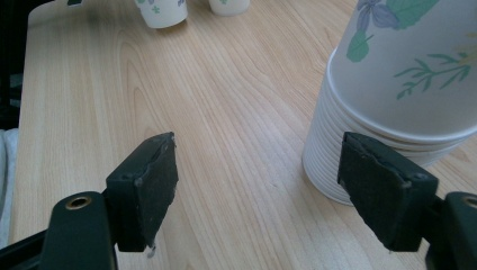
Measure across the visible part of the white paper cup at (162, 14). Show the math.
Physical size ≈ 5.2 cm
Endpoints: (142, 14), (187, 14)
Size in the image = 187 - 142 = 45 px
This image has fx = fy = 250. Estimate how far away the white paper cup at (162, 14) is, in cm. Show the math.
Depth = focal length * physical size / size in the image = 250 * 5.2 / 45 = 28.9 cm
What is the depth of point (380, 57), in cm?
8.5
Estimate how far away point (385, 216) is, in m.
0.07
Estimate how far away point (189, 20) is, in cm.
31.7
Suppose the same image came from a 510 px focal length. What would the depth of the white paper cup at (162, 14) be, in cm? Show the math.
Depth = focal length * physical size / size in the image = 510 * 5.2 / 45 = 58.9 cm
